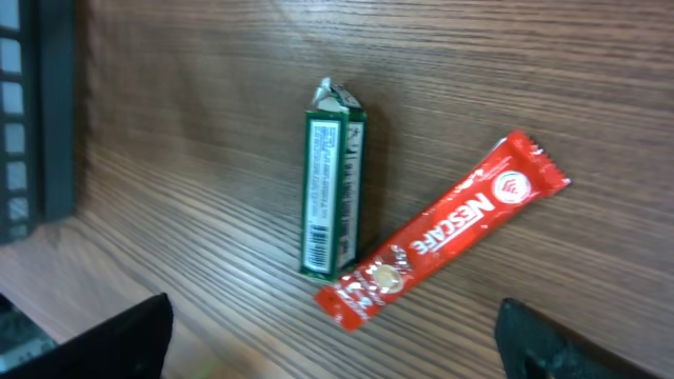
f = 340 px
Prompt: How far from point (x=28, y=52) is point (x=510, y=62)?
A) 0.390 m B) 0.722 m C) 0.114 m D) 0.211 m
Response: A

Prompt: How far from point (x=444, y=48) is point (x=372, y=186)?
A) 0.084 m B) 0.039 m
Response: A

Prompt: How far from point (x=277, y=145) is point (x=597, y=278)?
A) 0.050 m B) 0.192 m C) 0.098 m
Response: B

Prompt: Determine whether point (x=510, y=62) or point (x=28, y=52) is closer to the camera.
A) point (x=28, y=52) B) point (x=510, y=62)
Response: B

Prompt: Compare the depth of point (x=277, y=145) and point (x=597, y=278); which is closer to the camera?
A) point (x=597, y=278) B) point (x=277, y=145)
Response: A

Prompt: How far away from the viewer does point (x=172, y=72) sit?
A) 0.409 m B) 0.275 m
Response: B

Prompt: Depth estimate for point (x=444, y=48), please.
A) 0.310 m B) 0.175 m C) 0.549 m
Response: B

